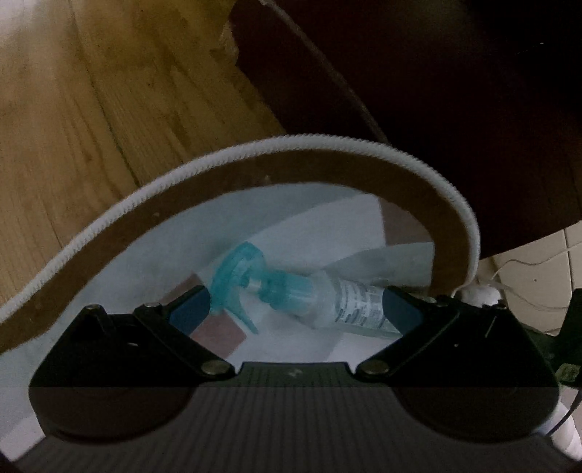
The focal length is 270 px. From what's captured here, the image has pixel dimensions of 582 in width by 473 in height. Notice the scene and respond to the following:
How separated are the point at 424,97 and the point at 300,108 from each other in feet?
0.333

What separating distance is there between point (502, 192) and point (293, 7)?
20.6cm

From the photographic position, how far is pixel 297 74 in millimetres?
189

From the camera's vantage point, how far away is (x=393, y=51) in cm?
13.7

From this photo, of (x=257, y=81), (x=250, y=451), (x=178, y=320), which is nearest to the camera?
(x=250, y=451)

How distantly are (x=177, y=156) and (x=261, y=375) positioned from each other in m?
0.165

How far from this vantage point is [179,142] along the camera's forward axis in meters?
0.179

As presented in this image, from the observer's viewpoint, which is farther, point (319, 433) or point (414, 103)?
point (414, 103)

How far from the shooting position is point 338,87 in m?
0.175

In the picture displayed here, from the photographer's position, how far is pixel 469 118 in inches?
5.12

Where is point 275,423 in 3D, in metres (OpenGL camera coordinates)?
(-0.003, -0.037, -0.044)

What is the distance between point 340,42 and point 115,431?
224 mm

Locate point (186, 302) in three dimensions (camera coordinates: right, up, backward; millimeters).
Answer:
(-47, -30, -110)

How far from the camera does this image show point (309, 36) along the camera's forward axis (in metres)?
0.164

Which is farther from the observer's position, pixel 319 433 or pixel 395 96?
pixel 395 96

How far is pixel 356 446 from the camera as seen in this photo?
0.122 feet

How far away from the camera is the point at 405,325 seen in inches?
4.34
